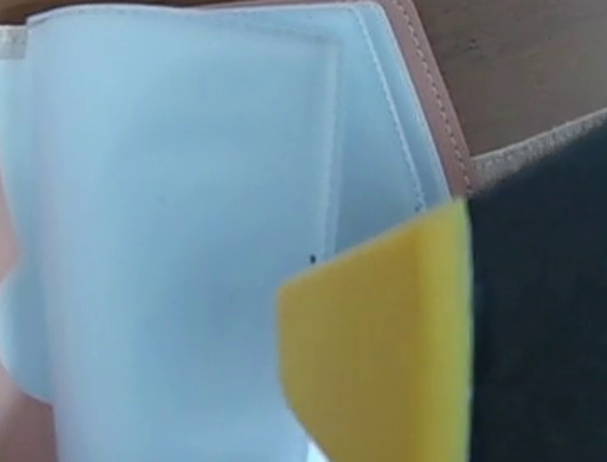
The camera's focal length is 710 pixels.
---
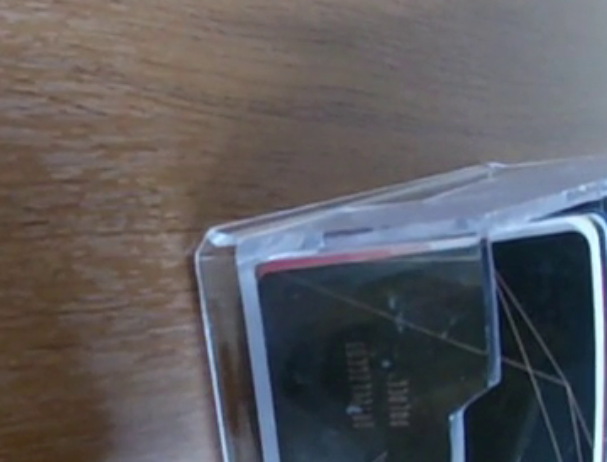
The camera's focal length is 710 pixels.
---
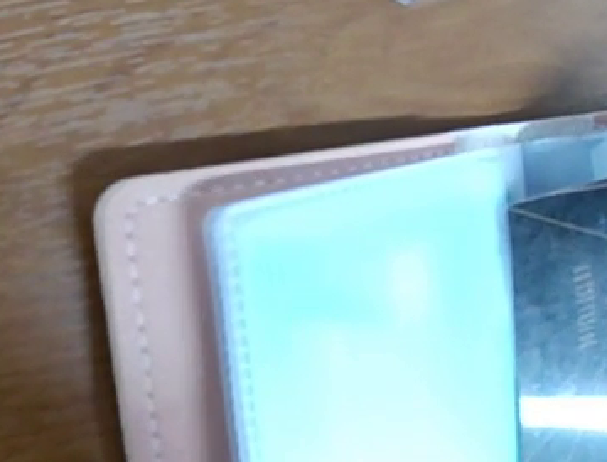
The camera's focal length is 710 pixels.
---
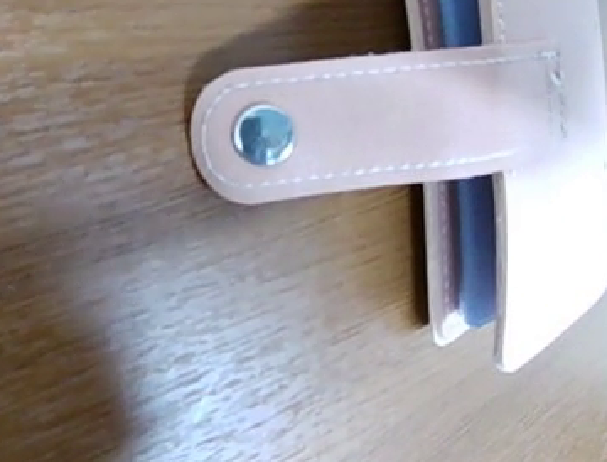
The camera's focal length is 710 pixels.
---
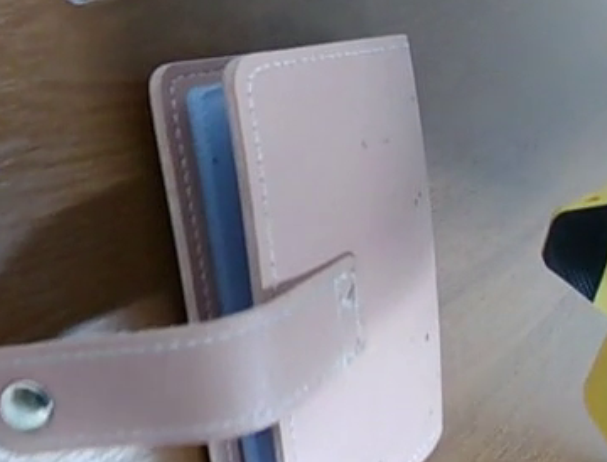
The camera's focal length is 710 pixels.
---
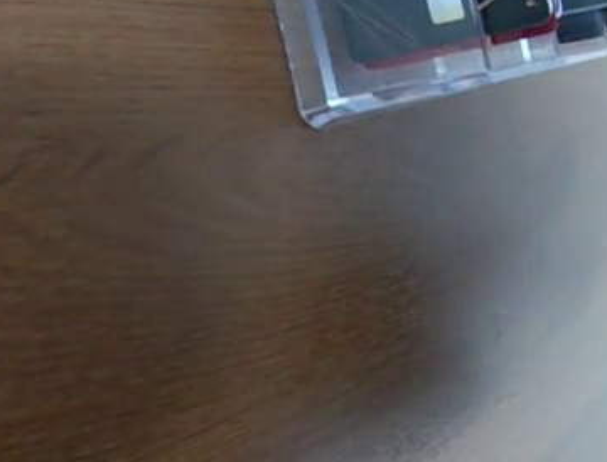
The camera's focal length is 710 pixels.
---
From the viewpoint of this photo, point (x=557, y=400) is 28.3cm away.
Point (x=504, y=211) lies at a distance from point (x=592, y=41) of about 7.3cm.
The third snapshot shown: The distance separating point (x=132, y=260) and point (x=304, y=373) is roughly 2.8cm.
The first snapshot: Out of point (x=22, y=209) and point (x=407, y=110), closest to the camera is point (x=22, y=209).
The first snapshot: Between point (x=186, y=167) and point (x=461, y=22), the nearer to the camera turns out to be point (x=186, y=167).
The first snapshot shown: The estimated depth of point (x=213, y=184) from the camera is 11.8cm.
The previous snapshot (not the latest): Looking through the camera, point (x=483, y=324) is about 23.3cm away.
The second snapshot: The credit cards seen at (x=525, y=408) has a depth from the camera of 9.5cm.
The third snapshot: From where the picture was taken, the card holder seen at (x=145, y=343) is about 8.6cm away.
